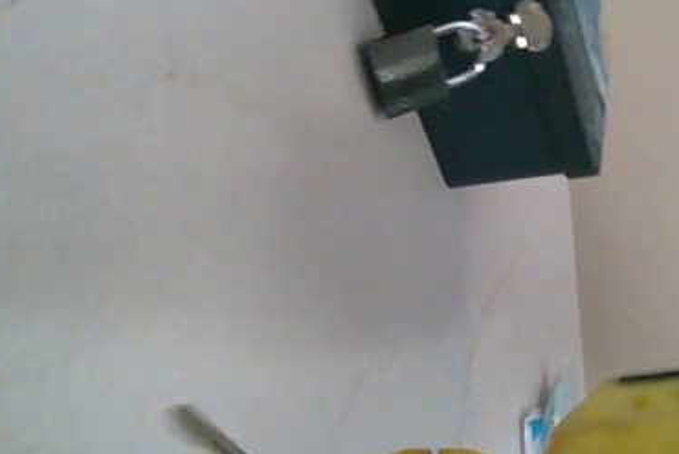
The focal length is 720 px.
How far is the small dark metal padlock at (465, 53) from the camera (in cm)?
29.3
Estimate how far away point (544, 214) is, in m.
0.553
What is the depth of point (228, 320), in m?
0.196
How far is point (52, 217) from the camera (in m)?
0.147
